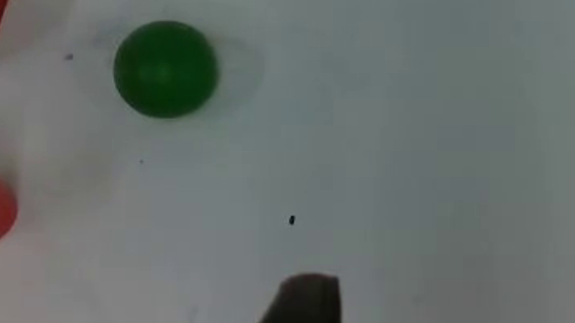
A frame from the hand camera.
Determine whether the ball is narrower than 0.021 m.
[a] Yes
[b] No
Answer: b
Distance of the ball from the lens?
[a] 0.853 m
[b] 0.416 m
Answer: b
